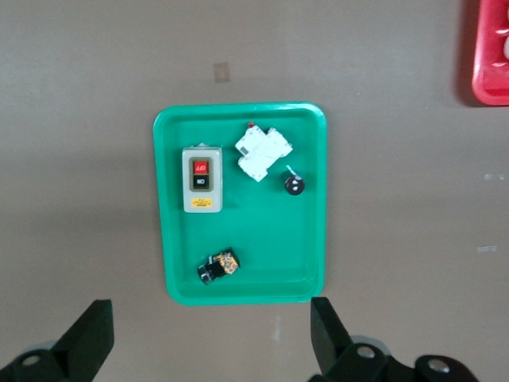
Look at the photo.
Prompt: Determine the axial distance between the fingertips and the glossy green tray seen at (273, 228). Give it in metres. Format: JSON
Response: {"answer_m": 0.398}

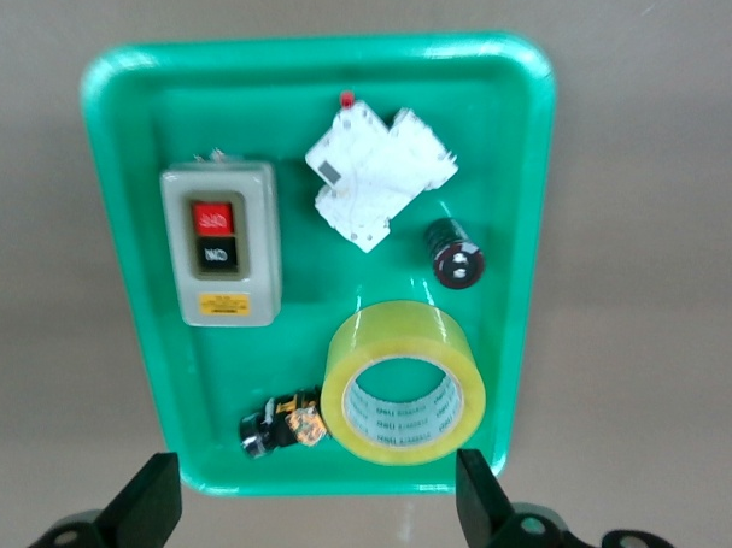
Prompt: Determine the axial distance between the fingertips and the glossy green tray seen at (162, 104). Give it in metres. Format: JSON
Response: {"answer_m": 0.129}

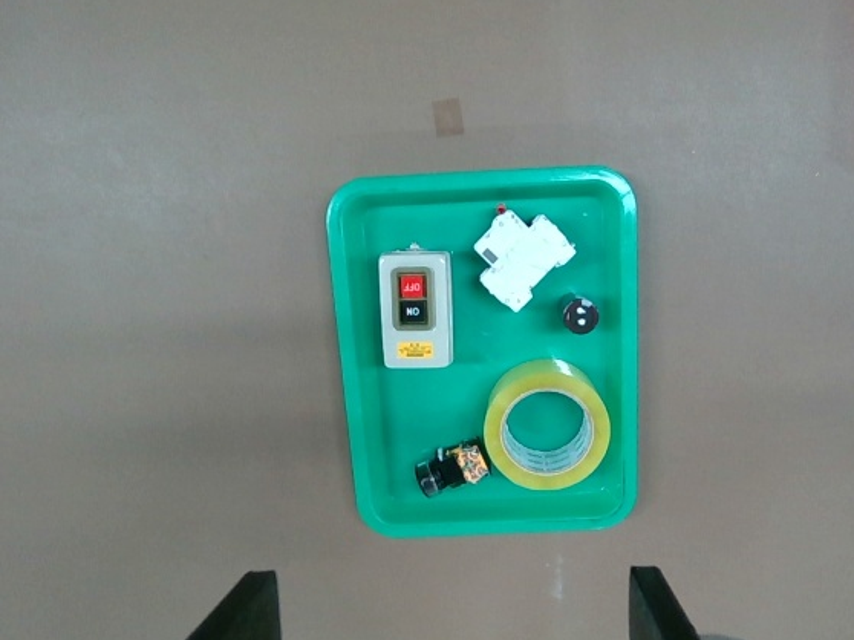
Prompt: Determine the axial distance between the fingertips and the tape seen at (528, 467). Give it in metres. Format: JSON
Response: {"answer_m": 0.367}

